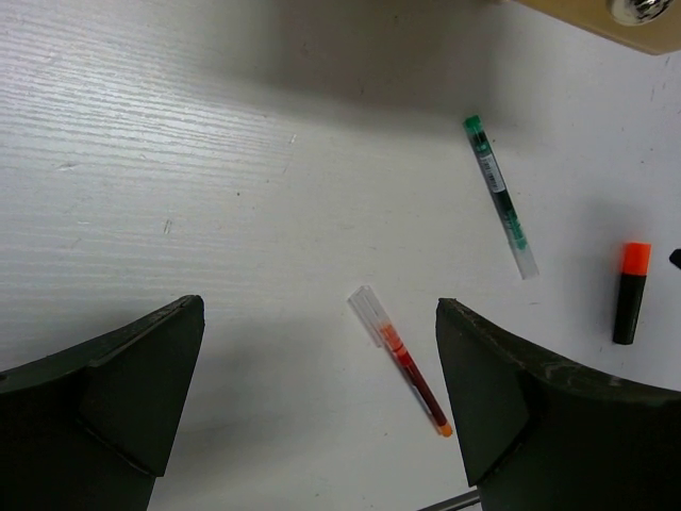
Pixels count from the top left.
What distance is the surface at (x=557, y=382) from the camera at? 2.9 in
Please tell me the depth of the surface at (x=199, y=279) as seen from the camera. 8.5 in
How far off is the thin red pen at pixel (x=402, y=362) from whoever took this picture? 11.1 in
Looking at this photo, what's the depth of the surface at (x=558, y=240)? 14.3 in
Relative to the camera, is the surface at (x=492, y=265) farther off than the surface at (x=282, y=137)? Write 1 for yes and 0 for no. 1
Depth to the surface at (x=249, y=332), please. 9.1 in
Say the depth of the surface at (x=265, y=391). 9.4 in
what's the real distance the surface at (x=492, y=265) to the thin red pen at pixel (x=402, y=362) 4.3 in
